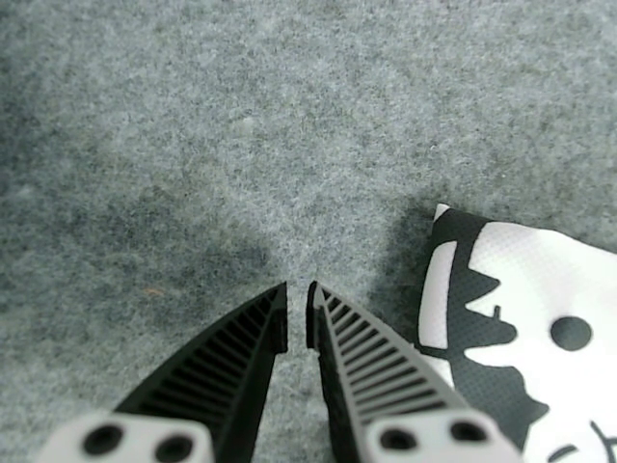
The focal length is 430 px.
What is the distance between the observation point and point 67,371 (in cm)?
13.2

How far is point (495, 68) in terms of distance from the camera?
15.1 centimetres

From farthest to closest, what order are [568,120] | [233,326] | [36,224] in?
[568,120] > [36,224] > [233,326]

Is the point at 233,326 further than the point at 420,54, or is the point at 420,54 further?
the point at 420,54

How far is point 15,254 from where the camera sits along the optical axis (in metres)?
0.131

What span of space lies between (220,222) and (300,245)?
1.05 inches

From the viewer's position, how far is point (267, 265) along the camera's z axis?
139 millimetres

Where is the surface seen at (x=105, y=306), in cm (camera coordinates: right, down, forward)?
(-6.2, 2.3, 13.4)

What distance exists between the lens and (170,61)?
138 millimetres

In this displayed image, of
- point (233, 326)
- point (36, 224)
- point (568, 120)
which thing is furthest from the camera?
point (568, 120)

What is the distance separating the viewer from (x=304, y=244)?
14.1 centimetres

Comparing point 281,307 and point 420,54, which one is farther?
point 420,54

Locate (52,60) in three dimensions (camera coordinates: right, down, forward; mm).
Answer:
(-79, -53, 134)

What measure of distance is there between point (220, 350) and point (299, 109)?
0.268 feet

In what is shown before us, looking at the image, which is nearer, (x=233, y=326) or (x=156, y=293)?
(x=233, y=326)

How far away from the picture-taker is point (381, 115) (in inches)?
5.75

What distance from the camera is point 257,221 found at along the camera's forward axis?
0.458 feet

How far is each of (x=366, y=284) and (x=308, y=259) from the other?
0.021m

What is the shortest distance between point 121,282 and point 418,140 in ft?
0.348

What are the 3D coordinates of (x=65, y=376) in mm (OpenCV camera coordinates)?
(-73, 43, 131)

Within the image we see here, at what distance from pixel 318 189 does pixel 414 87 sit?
48mm

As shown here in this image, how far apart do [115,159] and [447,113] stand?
0.110 meters

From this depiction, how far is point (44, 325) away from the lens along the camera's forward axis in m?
0.131
